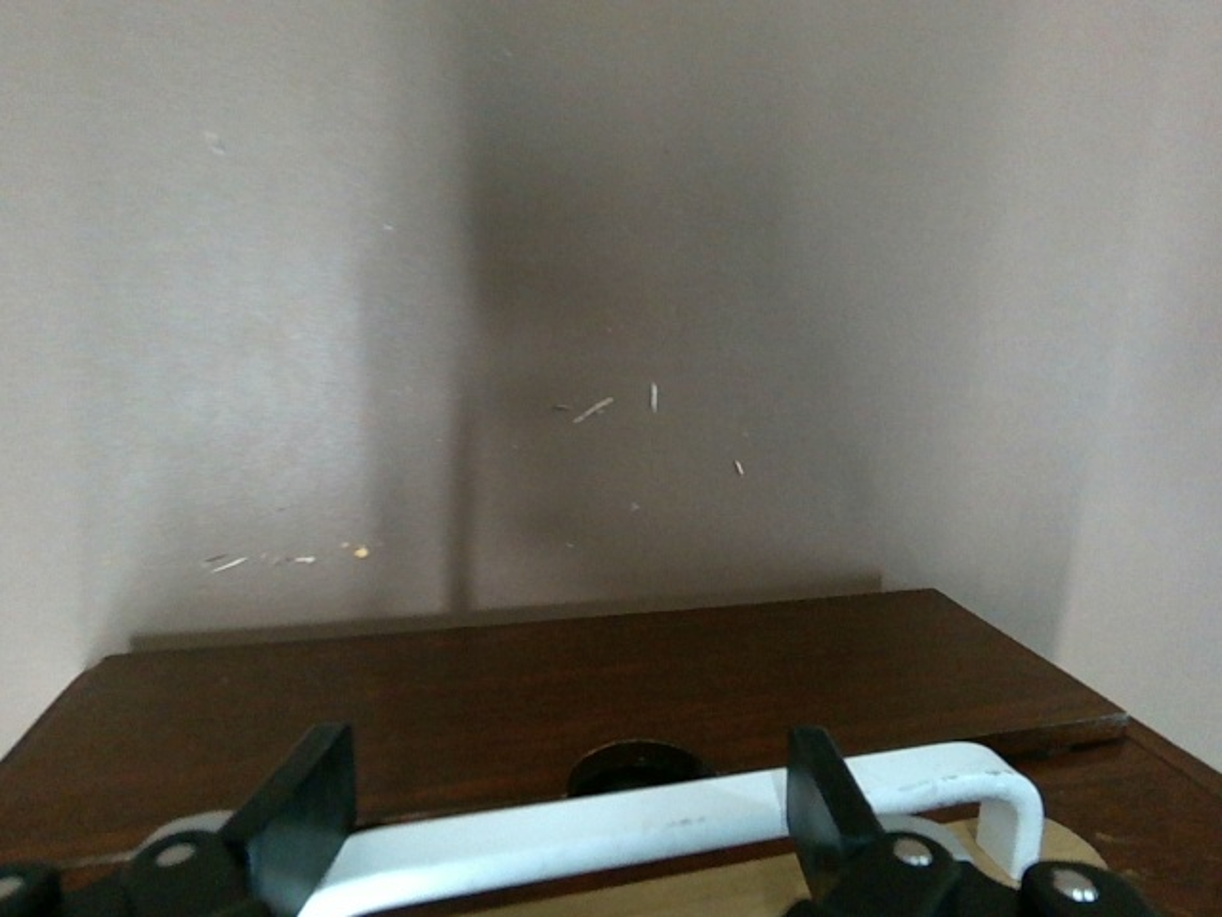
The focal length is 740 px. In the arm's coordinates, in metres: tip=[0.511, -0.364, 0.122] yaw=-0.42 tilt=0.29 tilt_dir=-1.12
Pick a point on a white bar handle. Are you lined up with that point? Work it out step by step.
White bar handle: at (650, 833)
Spot straight below the gripper: (570, 746)
Error right in the picture ≈ 0.011 m
Error up in the picture ≈ -0.002 m
Picture right, in the arm's axes = (cos(yaw), sin(yaw)) = (cos(-0.42), sin(-0.42)) = (0.913, -0.408)
Picture up, in the arm's axes = (-sin(yaw), cos(yaw)) = (0.408, 0.913)
Move = error right · picture right + error up · picture up = 0.011 · (0.913, -0.408) + (-0.002) · (0.408, 0.913) = (0.009, -0.006) m
Target = tip + move = (0.511, -0.364) + (0.009, -0.006) = (0.520, -0.370) m
Distance to move = √(0.009² + (-0.006)²) = 0.011 m
Lined up (within 0.02 m)? 0.011 < 0.02, so yes
